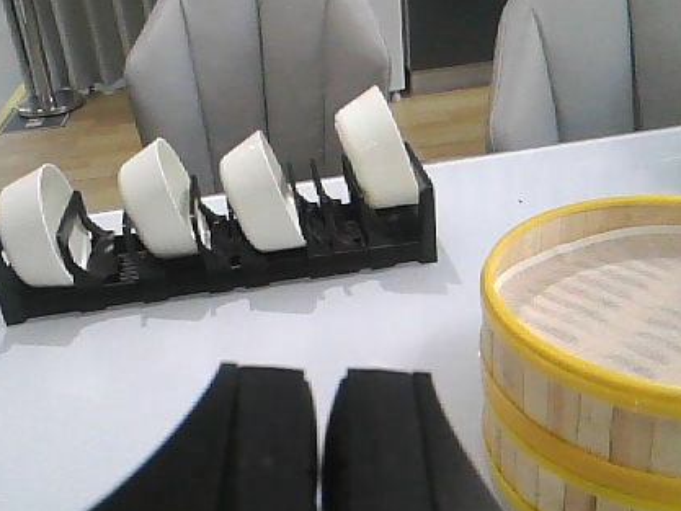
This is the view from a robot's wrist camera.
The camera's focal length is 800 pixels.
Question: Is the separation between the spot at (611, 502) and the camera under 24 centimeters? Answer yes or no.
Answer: No

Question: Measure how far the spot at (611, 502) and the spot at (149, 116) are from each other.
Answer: 123.7 centimeters

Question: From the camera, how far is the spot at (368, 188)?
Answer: 73.1 centimeters

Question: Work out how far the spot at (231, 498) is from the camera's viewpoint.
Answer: 8.3 centimeters

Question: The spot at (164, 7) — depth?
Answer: 151.2 centimeters

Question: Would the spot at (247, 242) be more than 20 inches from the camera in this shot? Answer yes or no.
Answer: Yes

